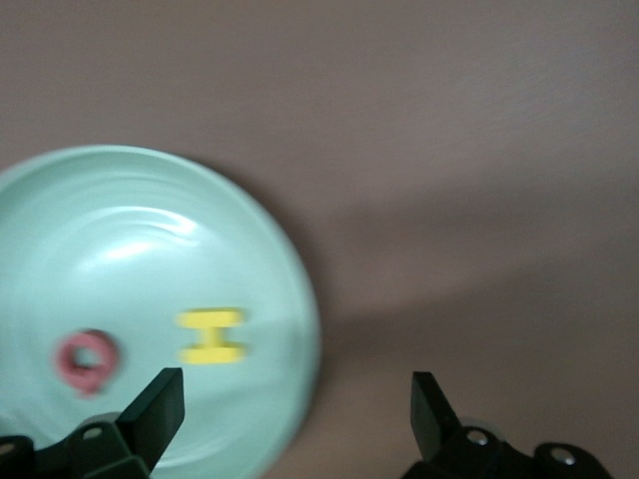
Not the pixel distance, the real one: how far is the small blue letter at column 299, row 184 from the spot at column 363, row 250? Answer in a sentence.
I can't find the small blue letter in this picture.
is there a red letter here
Yes or no?
Yes.
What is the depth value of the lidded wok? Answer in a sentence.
I can't spot any lidded wok.
